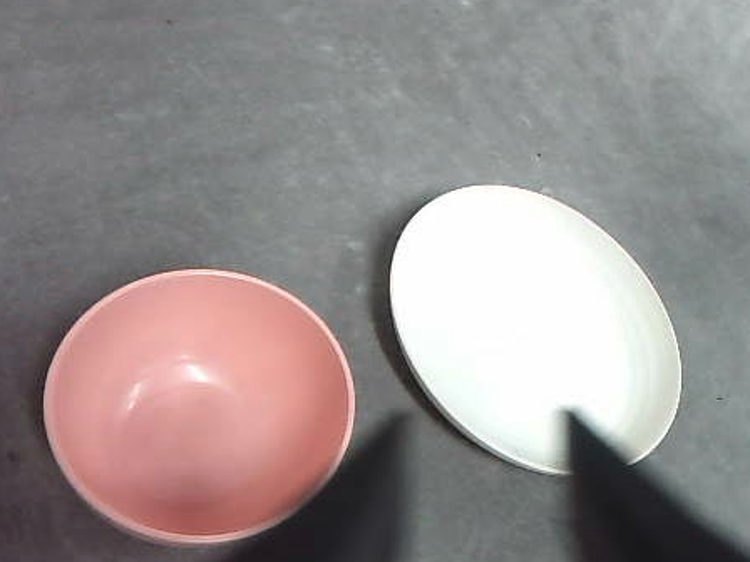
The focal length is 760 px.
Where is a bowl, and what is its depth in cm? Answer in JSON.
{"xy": [196, 403], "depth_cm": 35.2}
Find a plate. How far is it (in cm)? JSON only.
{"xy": [533, 321], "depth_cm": 47.9}
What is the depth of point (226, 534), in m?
0.29
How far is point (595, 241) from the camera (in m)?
0.53
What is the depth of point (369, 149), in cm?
51.1
